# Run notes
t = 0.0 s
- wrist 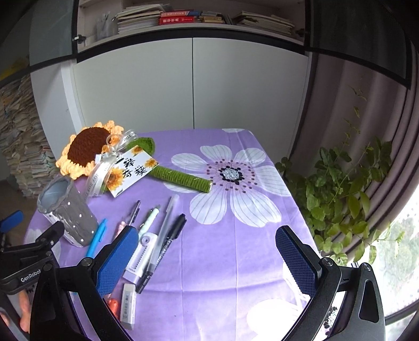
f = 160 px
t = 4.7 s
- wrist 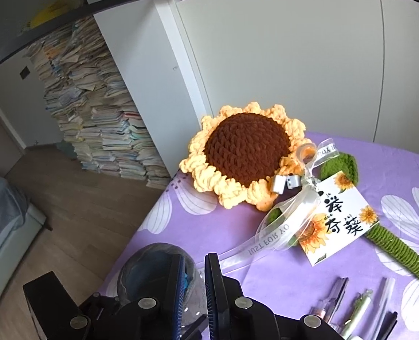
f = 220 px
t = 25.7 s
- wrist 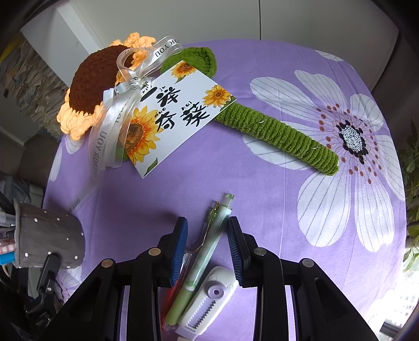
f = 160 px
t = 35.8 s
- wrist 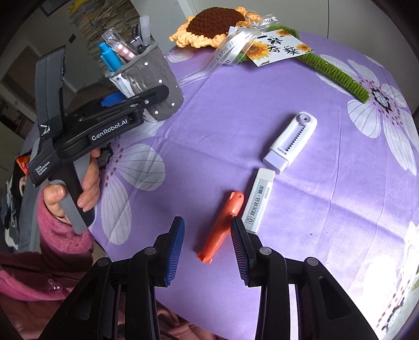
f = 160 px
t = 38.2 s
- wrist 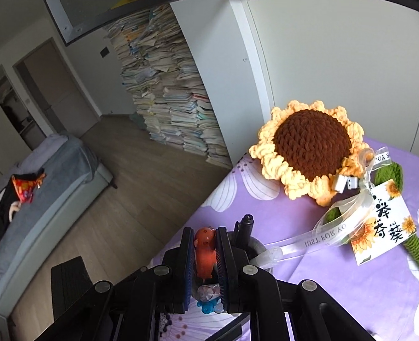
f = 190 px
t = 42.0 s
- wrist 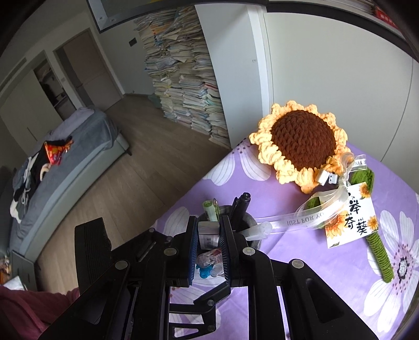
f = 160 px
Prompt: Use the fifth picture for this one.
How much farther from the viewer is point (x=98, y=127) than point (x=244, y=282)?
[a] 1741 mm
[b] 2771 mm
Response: [b]

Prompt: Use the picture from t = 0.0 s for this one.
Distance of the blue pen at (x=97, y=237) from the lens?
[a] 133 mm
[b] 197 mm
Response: [b]

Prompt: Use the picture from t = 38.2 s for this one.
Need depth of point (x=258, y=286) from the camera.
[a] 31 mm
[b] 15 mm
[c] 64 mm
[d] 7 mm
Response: [c]

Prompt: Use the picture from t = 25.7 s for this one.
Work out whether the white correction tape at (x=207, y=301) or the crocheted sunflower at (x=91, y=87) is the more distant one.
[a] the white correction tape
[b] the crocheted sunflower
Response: [b]

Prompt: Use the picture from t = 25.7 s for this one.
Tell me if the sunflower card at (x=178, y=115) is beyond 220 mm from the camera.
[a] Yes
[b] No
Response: [b]

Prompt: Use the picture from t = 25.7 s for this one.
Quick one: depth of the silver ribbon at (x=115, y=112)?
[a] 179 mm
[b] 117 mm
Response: [b]

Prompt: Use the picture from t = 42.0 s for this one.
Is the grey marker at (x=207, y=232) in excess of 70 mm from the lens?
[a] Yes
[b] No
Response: [a]

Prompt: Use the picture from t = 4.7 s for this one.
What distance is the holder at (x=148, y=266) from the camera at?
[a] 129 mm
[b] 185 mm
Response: [b]

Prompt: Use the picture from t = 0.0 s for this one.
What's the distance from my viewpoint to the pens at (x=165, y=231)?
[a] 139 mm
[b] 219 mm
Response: [b]

